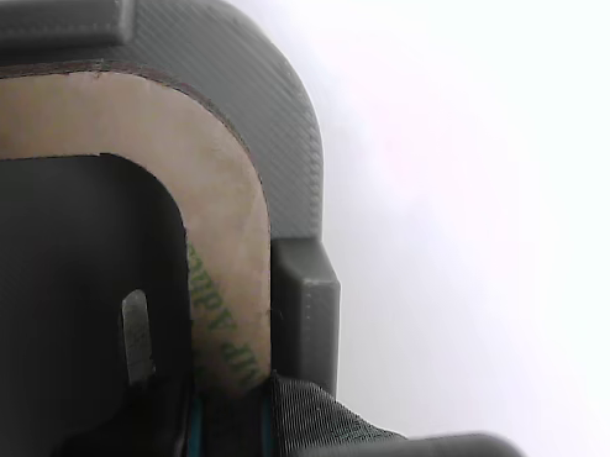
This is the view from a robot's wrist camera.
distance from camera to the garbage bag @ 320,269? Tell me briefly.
No garbage bag in view, so I can't say.

Tell me how far into the scene pixel 494,71 sits, measured from the camera. Tell me briefly.
Maybe 19.9 centimetres.

What's the camera depth reading for pixel 298,330? Tell me briefly.
It's roughly 13.5 centimetres from the lens.

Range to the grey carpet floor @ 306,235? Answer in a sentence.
No grey carpet floor in view, so I can't say.

Does the photo show a light grey holder?
Yes

